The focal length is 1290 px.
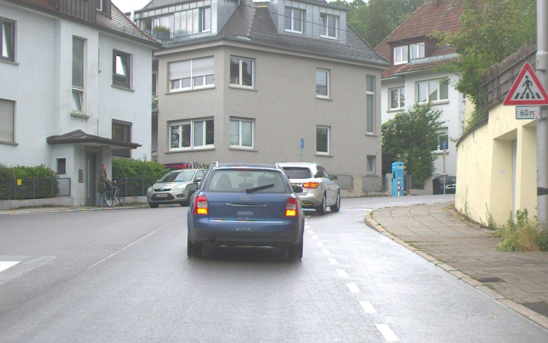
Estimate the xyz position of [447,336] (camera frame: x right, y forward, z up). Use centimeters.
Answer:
(150, 1124, -142)

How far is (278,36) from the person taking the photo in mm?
65400

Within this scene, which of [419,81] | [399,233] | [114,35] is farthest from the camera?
[419,81]

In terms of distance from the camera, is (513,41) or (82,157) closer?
(513,41)

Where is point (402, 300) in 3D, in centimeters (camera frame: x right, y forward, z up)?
(140, 1420, -140)

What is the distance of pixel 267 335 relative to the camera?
36.8 ft

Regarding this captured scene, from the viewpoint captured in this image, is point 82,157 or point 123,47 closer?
point 82,157

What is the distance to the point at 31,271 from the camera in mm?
16787

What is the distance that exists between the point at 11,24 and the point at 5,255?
29840 millimetres

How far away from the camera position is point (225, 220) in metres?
18.1

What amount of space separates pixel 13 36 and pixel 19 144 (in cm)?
400

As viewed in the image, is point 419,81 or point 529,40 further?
point 419,81

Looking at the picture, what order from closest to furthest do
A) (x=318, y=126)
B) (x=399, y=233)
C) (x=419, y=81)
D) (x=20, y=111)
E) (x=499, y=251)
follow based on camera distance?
1. (x=499, y=251)
2. (x=399, y=233)
3. (x=20, y=111)
4. (x=318, y=126)
5. (x=419, y=81)

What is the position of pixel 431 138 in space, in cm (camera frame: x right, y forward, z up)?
(887, 7279, 183)

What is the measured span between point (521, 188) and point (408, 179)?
3664 centimetres

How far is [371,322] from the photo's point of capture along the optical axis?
39.9 ft

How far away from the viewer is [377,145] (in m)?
70.9

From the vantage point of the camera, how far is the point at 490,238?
81.7 ft

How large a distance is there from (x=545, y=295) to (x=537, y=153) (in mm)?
10651

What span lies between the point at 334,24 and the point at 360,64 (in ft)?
11.1

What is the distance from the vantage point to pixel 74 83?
167ft

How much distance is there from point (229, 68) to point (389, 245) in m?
41.3

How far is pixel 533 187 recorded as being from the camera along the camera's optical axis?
25172 millimetres
